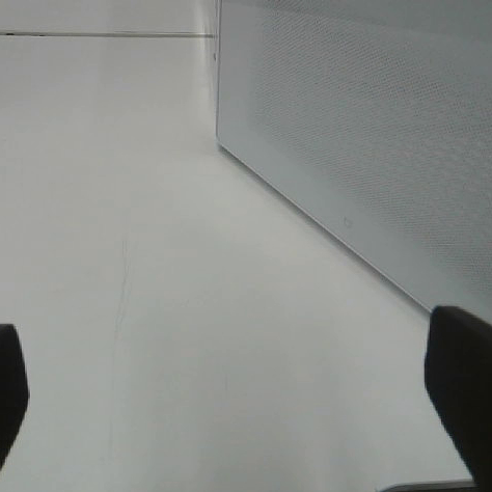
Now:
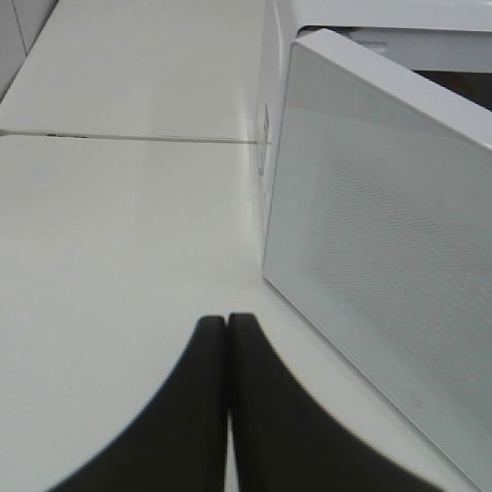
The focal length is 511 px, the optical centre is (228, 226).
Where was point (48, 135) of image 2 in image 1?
[6, 34]
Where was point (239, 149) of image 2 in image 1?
[196, 43]
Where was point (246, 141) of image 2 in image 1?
[203, 35]
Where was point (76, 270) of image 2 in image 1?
[41, 146]
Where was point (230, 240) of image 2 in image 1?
[187, 118]
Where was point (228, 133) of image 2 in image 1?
[185, 27]
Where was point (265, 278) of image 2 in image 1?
[219, 145]
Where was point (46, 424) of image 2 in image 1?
[21, 265]
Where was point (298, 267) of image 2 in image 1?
[246, 124]
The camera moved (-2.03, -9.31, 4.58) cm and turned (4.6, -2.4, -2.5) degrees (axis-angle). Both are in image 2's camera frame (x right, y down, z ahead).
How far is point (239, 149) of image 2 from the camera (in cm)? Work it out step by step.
In image 1: (196, 43)
Lens distortion: small
Corrected for the turn = (196, 43) rotated by (-4.6, 2.4, 2.5) degrees = (225, 88)
Shift in y = 88 − 149 = -61 px
Pixels from centre = 88 − 226 = -138 px
Depth = (focal length × move down − pixels from centre × move ahead) / shift = (511 × (-9.31) − (-138) × 4.58) / (-61) = (-4757.41 − (-632.04)) / (-61) = -4125.37 / (-61) = 67.6 cm
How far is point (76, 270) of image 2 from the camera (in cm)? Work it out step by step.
In image 1: (41, 146)
Lens distortion: small
Corrected for the turn = (41, 146) rotated by (-4.6, 2.4, 2.5) degrees = (69, 181)
Shift in y = 181 − 270 = -89 px
Pixels from centre = 181 − 226 = -45 px
Depth = (focal length × move down − pixels from centre × move ahead) / shift = (511 × (-9.31) − (-45) × 4.58) / (-89) = (-4757.41 − (-206.1)) / (-89) = -4551.31 / (-89) = 51.1 cm
